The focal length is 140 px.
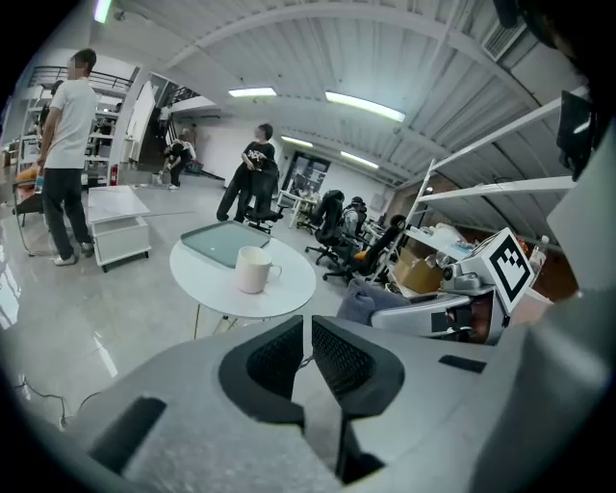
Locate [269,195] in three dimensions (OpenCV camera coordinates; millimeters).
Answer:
(-486, -617, 1727)

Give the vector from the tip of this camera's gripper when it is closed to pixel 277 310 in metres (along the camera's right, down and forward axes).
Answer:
(-0.080, 0.101, 0.215)

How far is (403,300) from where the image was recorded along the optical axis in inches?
6.05

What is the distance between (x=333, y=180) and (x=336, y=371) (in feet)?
16.373

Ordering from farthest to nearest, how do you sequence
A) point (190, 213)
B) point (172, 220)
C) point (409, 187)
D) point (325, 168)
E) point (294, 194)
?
point (325, 168), point (409, 187), point (294, 194), point (190, 213), point (172, 220)

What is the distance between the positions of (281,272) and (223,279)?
188mm

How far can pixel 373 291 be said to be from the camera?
157 millimetres

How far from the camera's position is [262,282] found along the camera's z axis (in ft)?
1.145

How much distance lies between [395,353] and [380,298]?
0.380 ft

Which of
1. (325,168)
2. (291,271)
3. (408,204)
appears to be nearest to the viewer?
(291,271)

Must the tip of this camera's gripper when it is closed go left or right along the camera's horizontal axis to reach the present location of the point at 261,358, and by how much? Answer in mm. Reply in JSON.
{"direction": "left", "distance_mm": 32}

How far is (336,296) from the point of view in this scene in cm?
167.0

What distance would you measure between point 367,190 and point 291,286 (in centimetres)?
486.5

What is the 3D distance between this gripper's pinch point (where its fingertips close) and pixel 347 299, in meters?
0.068

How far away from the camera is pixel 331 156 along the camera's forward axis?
14.102 ft

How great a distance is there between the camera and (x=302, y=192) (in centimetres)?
322.4

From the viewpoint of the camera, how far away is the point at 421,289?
94.6 centimetres

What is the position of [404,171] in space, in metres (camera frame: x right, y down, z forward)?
(2.891, -2.212, 3.632)

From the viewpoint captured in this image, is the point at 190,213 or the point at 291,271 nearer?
the point at 291,271

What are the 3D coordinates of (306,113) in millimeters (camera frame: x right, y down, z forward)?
(-37, -3078, 2696)

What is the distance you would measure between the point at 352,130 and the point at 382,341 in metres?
4.027

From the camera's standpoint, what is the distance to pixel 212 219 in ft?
6.540

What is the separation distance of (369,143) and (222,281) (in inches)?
168.75

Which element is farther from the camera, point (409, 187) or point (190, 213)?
point (409, 187)

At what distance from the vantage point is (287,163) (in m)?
4.553

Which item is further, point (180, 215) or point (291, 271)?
point (180, 215)

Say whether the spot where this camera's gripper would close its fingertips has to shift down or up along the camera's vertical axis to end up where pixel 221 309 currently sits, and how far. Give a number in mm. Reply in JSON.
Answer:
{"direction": "down", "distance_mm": 81}
